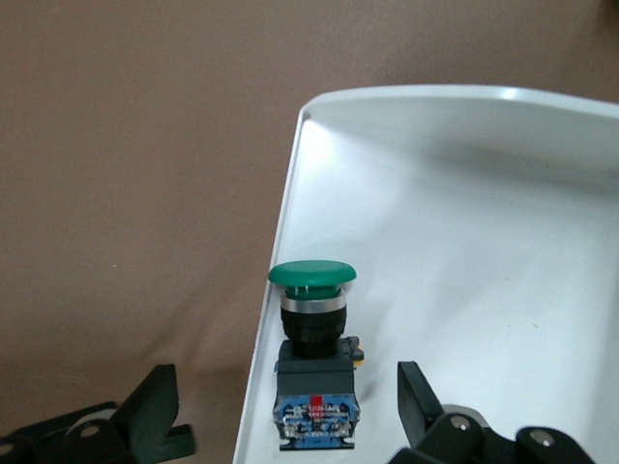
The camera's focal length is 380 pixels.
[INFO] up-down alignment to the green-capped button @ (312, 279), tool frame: Up: 1.5 in
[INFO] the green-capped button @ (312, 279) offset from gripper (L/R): Right: 0.4 in
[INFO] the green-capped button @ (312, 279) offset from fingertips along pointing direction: 0.4 in
